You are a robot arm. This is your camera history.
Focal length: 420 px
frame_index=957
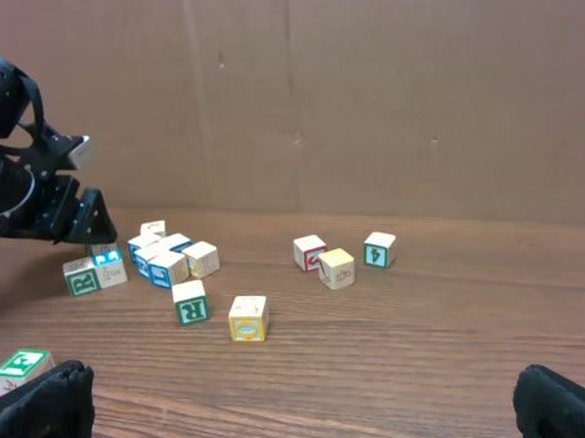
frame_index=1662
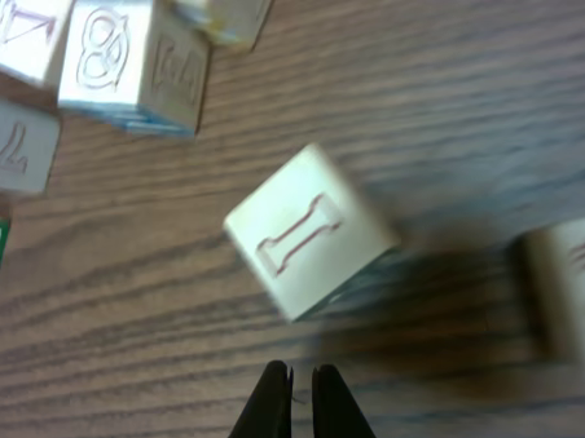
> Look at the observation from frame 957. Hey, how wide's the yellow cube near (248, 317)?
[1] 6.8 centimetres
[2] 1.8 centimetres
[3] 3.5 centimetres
[3] 3.5 centimetres
